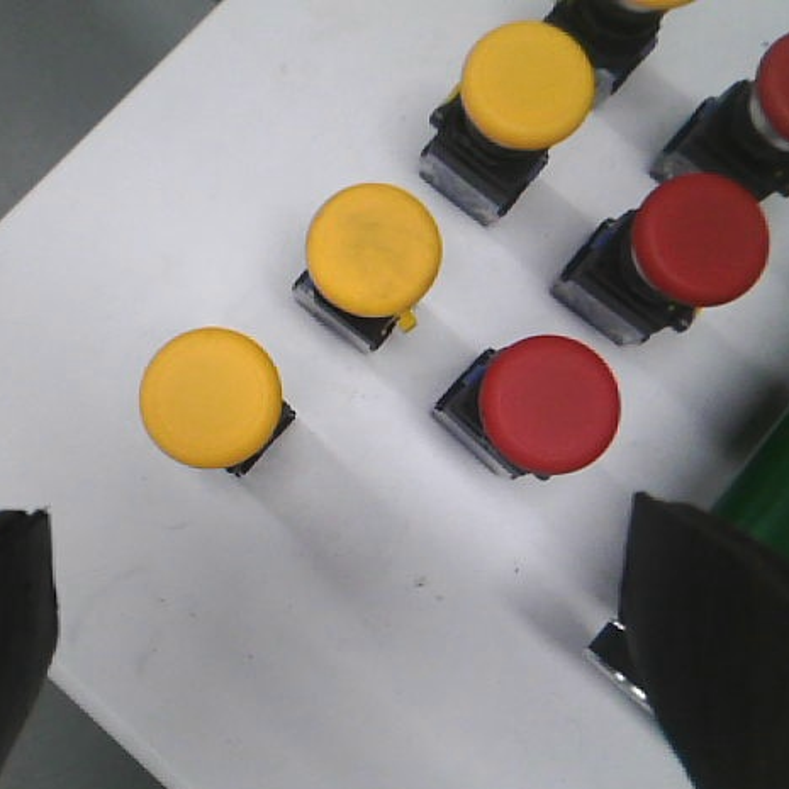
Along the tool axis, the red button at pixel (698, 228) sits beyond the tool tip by 13.6 cm.
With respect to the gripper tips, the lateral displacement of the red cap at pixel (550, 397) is 6.0 cm right.
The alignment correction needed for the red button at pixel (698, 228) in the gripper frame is 10.3 cm right and 2.7 cm up.
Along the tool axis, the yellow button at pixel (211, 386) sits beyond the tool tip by 11.0 cm.
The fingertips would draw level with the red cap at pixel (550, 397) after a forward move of 11.4 cm.
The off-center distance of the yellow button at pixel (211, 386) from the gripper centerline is 3.2 cm left.
